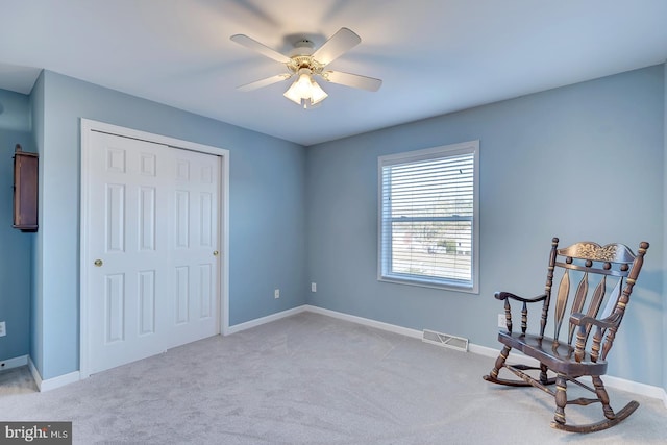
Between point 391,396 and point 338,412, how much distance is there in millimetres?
430

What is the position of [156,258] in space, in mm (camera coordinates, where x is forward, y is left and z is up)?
(3043, 1678, -347)

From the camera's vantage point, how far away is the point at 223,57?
2205 mm

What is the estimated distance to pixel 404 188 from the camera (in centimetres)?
367

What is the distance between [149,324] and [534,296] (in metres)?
3.50

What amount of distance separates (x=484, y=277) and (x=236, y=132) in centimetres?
308

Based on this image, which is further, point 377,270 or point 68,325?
point 377,270

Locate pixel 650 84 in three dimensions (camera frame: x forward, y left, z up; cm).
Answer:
(232, -230, 100)

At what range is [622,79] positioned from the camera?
242 cm

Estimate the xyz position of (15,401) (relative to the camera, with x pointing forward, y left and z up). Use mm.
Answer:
(2215, 2202, -1240)

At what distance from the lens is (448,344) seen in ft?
10.5

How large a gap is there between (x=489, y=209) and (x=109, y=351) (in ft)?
11.9

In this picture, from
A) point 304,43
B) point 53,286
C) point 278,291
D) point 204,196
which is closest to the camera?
point 304,43

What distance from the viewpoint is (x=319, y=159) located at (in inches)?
177

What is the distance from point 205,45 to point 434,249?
9.06 ft

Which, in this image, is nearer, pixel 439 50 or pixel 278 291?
pixel 439 50

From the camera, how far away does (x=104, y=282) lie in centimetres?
271

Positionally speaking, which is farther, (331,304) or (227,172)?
(331,304)

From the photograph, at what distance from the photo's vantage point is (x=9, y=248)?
2.73m

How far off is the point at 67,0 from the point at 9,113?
5.89 ft

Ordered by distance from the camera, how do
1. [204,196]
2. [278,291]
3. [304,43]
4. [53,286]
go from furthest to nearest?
[278,291], [204,196], [53,286], [304,43]

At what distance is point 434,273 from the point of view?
3.45m

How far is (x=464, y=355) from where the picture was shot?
302 cm
